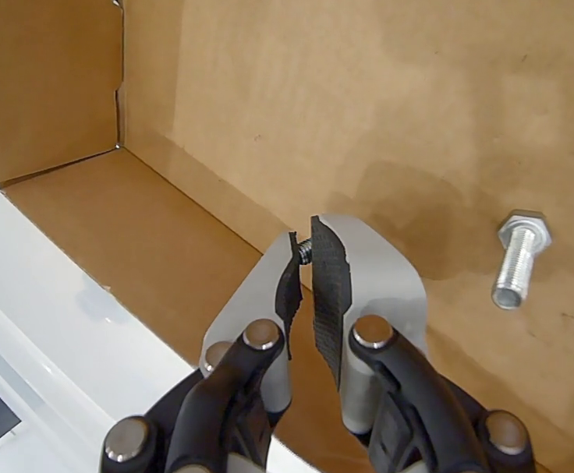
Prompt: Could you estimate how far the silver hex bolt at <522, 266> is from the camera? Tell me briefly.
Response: 0.089m from the camera.

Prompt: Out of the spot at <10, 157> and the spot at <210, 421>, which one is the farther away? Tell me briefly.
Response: The spot at <10, 157> is further away.

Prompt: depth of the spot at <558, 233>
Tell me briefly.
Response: The camera is 0.104m from the spot at <558, 233>.

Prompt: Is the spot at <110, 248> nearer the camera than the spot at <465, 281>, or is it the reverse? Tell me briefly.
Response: The spot at <465, 281> is closer to the camera.

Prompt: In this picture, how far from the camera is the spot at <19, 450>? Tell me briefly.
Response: It's about 0.432m away.

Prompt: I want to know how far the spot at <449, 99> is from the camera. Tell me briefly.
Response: Close to 0.107m.

